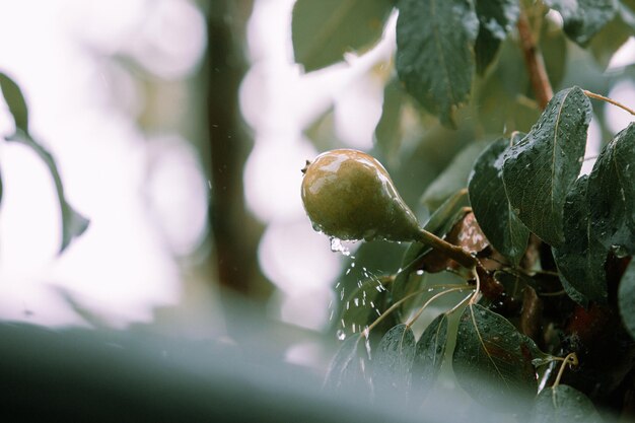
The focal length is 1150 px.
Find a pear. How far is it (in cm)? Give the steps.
Location: (363, 204)
Endpoints: (302, 169), (473, 265)
Span in the image = sqrt((473 - 302)^2 + (265 - 169)^2) = 196 px
True span ≈ 8.8 cm
Distance = focal length * true span / span in the image = 1150 * 8.8 / 196 = 51.6 cm
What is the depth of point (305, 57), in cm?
78.1
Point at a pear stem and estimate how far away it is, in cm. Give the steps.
Location: (447, 249)
Endpoints: (417, 232), (476, 265)
Span in the image = sqrt((476 - 417)^2 + (265 - 232)^2) = 68 px
True span ≈ 3.2 cm
Distance = focal length * true span / span in the image = 1150 * 3.2 / 68 = 54.1 cm
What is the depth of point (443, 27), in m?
0.67
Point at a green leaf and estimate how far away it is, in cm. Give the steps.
Location: (548, 164)
Endpoints: (530, 229), (572, 87)
Span in the image = sqrt((572 - 530)^2 + (229 - 87)^2) = 148 px
True span ≈ 6.4 cm
Distance = focal length * true span / span in the image = 1150 * 6.4 / 148 = 49.7 cm
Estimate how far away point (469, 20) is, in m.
0.67
